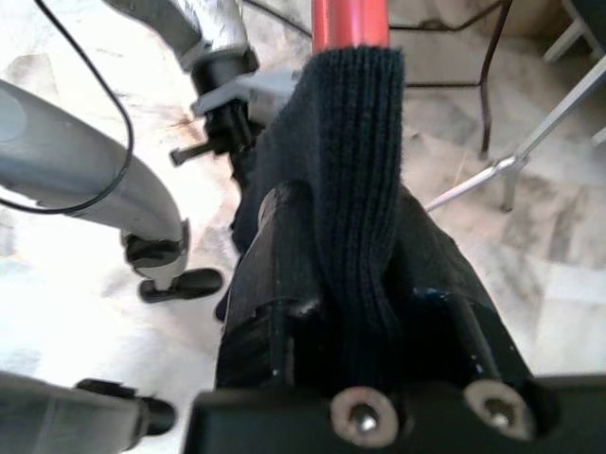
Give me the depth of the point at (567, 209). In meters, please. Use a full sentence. Seen from the camera, the point at (567, 209) lies at a depth of 1.174 m.
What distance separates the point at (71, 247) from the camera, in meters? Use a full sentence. The camera is separated from the point at (71, 247) by 0.896 m.
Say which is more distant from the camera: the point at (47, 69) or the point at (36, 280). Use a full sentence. Looking at the point at (47, 69) and the point at (36, 280), the one further back is the point at (47, 69).
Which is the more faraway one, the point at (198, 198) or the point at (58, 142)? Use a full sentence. From the camera's viewpoint, the farther of the point at (198, 198) and the point at (58, 142) is the point at (198, 198).
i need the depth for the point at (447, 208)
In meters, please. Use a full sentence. Seen from the camera, the point at (447, 208) lies at a depth of 1.101 m.
